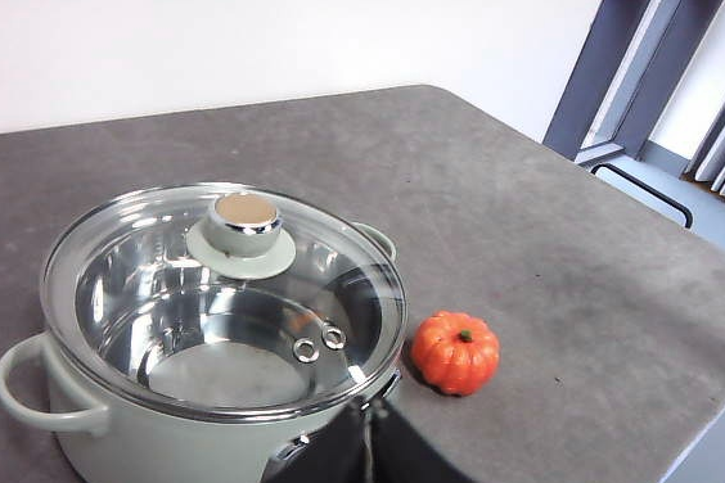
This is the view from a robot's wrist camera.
Q1. From the middle of the image, which direction, right or left, should a sideways sweep go so that it meets the lid on its way to the border?
Options: left | right
A1. left

Q2. Which side of the lid would I tap, right or left as seen in the image, to move it farther from the pumpkin?
Options: left | right
A2. right

Q3. Suppose the image is cut down the middle and the two halves trade places. Would the part of the pot at (179, 464) then sit in the left-hand half?
Options: yes | no
A3. no

Q4. Judged from the camera's view, is the sentence 'the pumpkin is not on the gripper's right' true or false?
Options: false | true
A4. false

